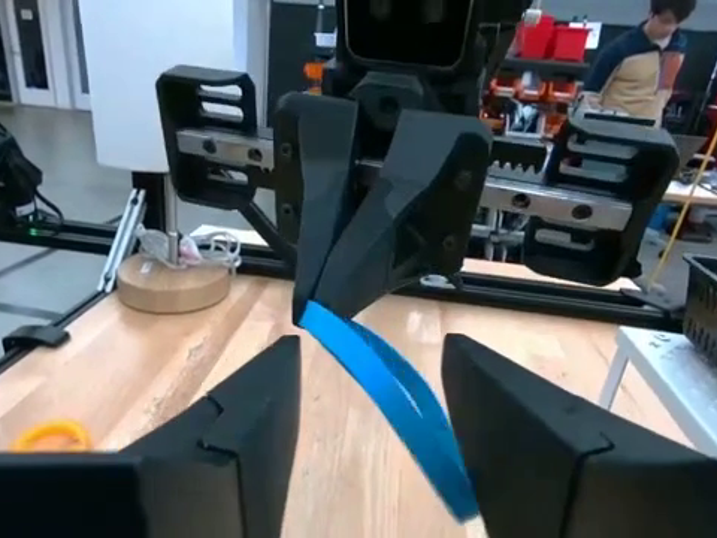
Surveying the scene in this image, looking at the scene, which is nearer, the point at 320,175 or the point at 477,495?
the point at 477,495

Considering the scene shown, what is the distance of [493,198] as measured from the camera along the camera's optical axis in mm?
179

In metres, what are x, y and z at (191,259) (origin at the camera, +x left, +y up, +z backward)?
(0.218, 0.013, -0.617)

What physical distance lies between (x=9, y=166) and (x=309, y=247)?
0.780 meters

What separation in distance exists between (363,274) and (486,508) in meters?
0.066

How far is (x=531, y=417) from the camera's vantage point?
70 mm

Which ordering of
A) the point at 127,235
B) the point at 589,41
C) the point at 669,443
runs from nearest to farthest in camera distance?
the point at 669,443
the point at 127,235
the point at 589,41

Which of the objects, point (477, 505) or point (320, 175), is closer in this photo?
point (477, 505)

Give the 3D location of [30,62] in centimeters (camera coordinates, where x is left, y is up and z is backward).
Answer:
(342.1, 216.1, -476.5)

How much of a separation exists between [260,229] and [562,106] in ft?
6.598

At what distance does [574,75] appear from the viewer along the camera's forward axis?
2.205 meters

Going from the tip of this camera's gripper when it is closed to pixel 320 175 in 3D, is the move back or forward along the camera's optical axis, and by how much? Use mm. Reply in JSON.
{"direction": "forward", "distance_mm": 43}

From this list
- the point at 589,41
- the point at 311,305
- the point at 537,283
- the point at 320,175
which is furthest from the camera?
the point at 589,41

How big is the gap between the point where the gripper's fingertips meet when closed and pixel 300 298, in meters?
0.024

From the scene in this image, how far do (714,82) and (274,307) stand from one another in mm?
4056

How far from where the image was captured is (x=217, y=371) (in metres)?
0.478

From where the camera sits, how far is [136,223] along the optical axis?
0.645m

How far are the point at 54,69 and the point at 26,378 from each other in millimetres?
5701

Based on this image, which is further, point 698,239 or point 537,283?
point 698,239

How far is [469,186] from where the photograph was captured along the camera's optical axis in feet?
0.521

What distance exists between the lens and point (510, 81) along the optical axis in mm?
2235

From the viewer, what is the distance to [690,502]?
0.045 meters

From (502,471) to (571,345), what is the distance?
578 mm

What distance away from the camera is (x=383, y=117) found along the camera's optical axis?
0.177 meters

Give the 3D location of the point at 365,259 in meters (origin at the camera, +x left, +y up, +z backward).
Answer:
(-0.002, 0.003, -0.132)

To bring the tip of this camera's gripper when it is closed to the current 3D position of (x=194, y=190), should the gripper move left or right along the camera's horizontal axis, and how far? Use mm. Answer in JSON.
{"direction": "left", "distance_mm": 77}

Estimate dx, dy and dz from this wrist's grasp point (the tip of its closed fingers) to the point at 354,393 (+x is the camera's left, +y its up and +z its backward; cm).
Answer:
(0.7, -10.2, -36.0)
